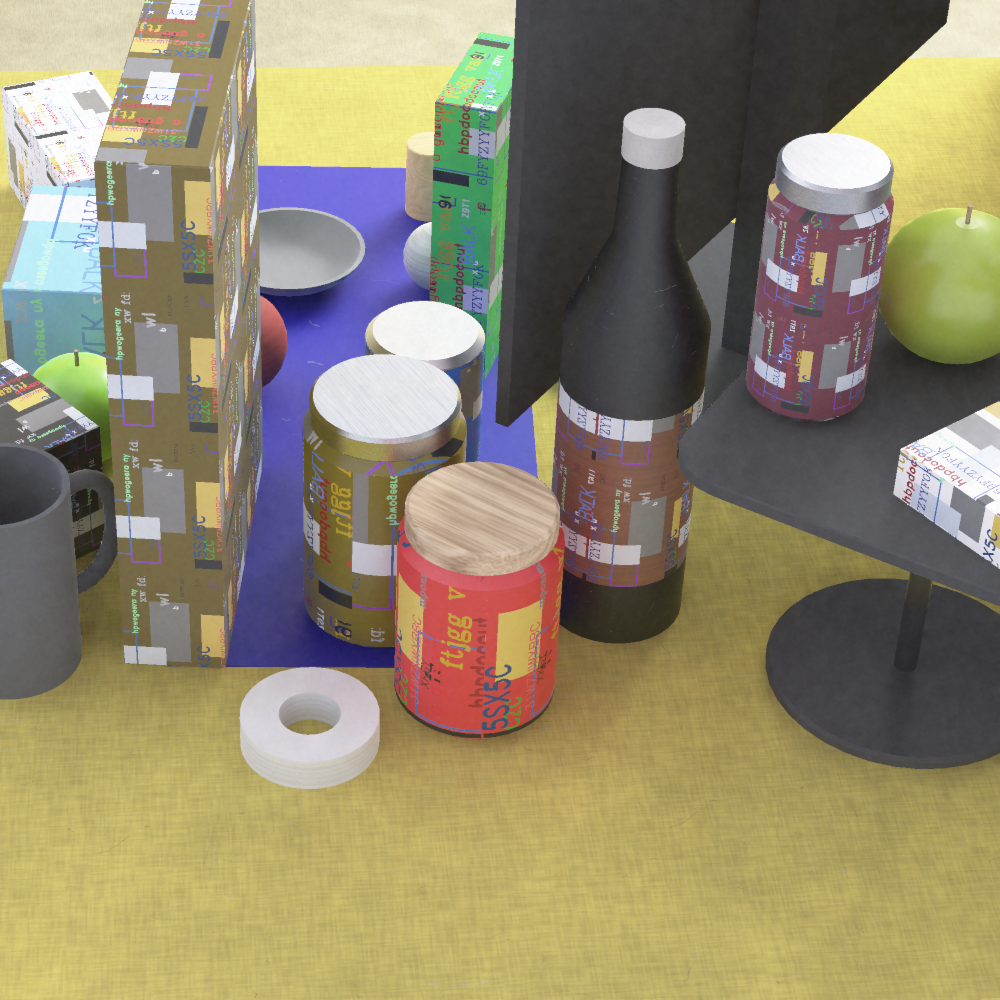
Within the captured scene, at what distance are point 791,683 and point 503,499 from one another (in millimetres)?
197

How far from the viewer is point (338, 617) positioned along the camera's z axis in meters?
1.40

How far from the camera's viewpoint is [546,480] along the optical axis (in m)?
1.54

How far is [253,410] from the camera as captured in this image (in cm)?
146.6

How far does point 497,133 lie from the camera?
59.53 inches

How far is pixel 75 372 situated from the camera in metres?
1.50

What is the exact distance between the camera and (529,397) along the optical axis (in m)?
1.42

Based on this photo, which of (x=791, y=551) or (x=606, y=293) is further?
(x=791, y=551)

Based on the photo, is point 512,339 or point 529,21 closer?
point 529,21

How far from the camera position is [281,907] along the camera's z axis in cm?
126.2

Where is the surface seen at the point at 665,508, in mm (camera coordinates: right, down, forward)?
(87, 4, 1375)

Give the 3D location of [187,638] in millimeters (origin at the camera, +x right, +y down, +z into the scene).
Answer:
(-165, 73, 1382)

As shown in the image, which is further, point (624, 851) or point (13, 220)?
point (13, 220)

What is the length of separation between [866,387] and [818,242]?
122 mm

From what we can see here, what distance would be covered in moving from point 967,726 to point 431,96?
728 millimetres

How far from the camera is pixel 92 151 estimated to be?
1669mm

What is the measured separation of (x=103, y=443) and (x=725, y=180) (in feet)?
1.30

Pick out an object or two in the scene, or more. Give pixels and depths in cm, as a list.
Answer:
- bottle (630, 403): 132.7 cm
- jar (369, 483): 133.8 cm
